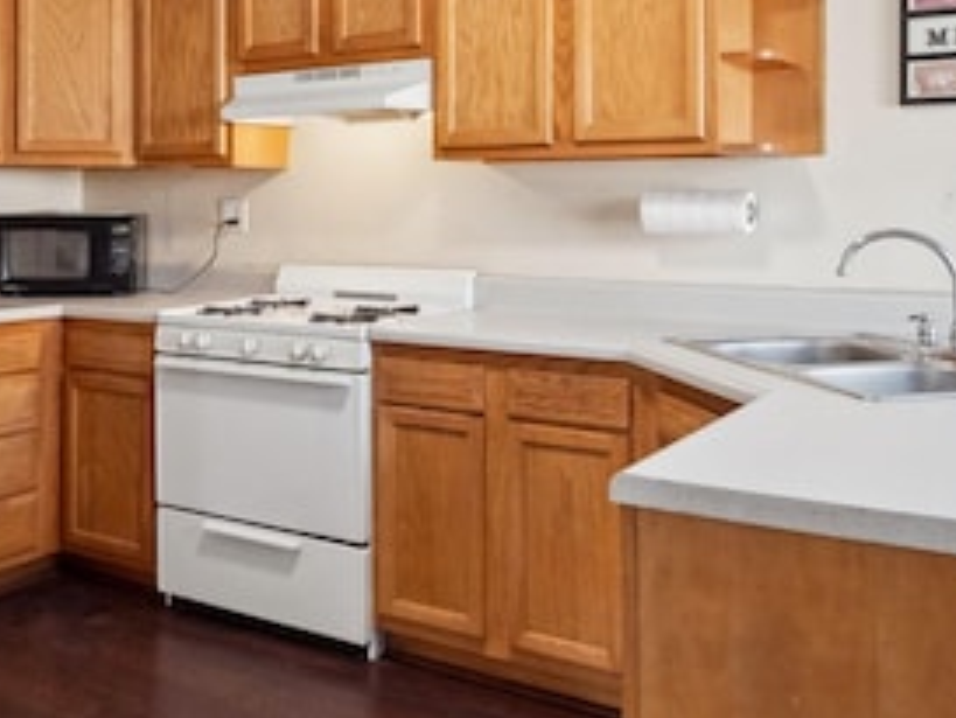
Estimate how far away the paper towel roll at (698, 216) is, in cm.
294.7
